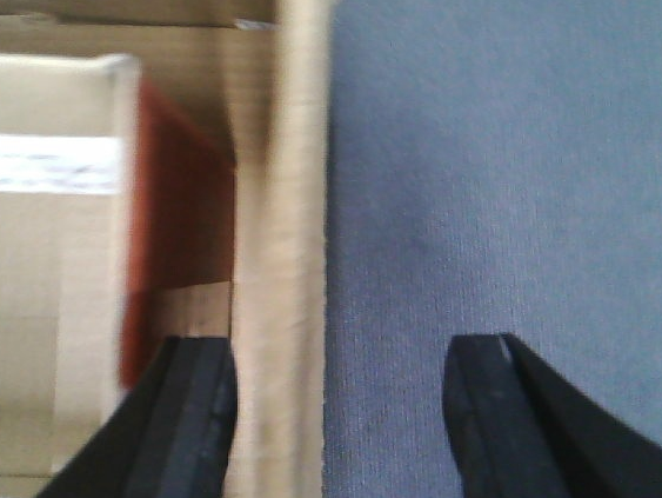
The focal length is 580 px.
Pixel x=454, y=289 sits 30.6 cm from the camera.
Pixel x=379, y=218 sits 30.8 cm from the camera.
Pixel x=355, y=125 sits 31.0 cm from the camera.
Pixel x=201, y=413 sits 9.2 cm from the camera.
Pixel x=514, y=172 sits 30.7 cm from the camera.
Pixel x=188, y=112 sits 28.4 cm from the camera.
